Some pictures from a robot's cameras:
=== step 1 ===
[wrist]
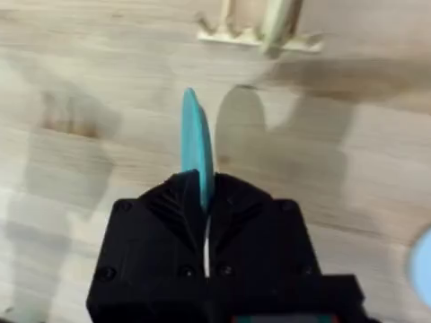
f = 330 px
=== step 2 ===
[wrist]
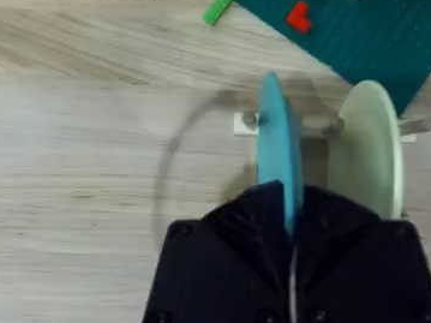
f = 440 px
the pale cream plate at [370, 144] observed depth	21.8 cm
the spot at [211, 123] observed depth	31.6 cm
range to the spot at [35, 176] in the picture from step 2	33.1 cm
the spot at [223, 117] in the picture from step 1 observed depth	36.9 cm
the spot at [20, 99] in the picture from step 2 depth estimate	33.3 cm
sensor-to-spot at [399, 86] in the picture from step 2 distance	29.6 cm
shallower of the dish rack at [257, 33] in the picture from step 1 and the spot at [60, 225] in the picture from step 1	the dish rack at [257, 33] in the picture from step 1
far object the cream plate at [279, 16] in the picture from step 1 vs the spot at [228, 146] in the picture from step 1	the spot at [228, 146] in the picture from step 1
